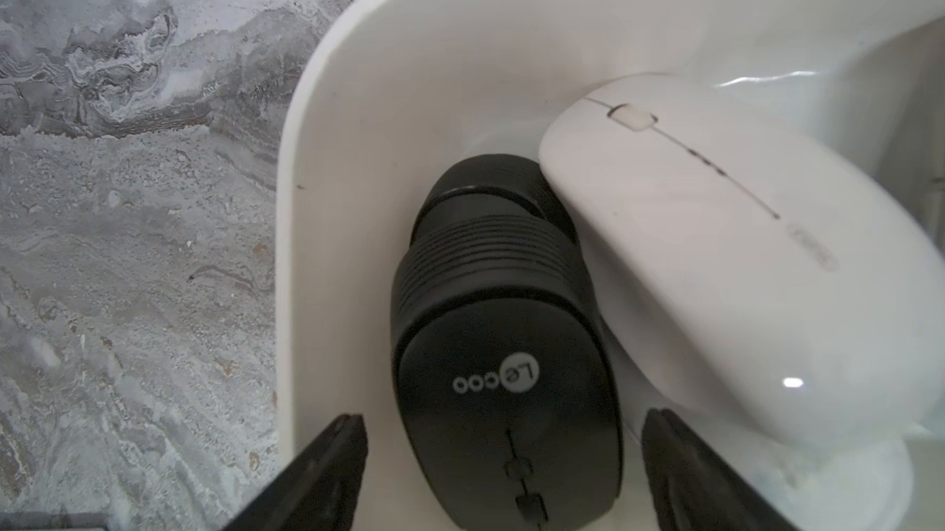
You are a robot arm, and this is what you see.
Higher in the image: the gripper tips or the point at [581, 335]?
the point at [581, 335]
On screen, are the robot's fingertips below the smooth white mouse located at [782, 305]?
yes
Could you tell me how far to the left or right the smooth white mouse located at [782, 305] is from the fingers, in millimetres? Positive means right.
57
